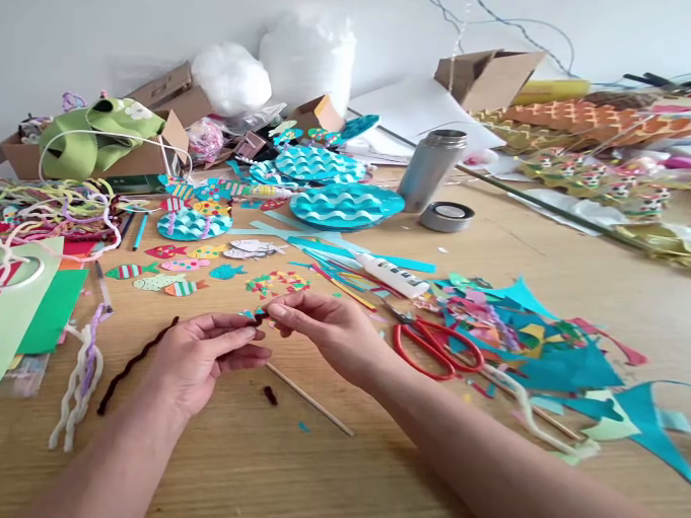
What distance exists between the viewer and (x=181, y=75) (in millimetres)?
726

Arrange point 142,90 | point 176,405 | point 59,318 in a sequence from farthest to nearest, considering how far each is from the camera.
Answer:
point 142,90, point 59,318, point 176,405

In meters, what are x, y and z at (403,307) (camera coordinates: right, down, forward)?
(0.060, 0.077, 0.480)

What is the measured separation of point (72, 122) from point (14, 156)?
22.5 cm

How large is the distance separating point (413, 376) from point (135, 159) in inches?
22.19

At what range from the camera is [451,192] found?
76.5cm

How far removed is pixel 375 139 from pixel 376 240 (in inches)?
17.84

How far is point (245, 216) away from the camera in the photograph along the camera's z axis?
57.9 centimetres

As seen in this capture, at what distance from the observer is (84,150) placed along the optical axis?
345 millimetres

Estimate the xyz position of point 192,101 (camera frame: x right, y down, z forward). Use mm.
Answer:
(-364, -546, 699)

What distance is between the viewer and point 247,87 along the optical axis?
79.7 centimetres

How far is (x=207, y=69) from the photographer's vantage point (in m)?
0.733

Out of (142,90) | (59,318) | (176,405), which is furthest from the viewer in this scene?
(142,90)

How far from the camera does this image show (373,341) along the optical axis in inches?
12.49

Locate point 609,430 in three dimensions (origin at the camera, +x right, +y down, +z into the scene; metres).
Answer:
(0.196, 0.184, 0.417)

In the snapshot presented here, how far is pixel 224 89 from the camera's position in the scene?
28.55 inches

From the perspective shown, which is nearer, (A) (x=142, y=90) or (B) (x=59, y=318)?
(B) (x=59, y=318)

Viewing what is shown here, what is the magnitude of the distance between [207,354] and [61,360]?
0.203 meters

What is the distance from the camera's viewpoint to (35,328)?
0.981ft

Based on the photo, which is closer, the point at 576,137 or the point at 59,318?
the point at 59,318

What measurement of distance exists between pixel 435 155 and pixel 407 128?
0.380 m

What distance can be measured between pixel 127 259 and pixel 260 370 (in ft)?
0.967

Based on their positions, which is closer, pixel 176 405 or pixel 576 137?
pixel 176 405
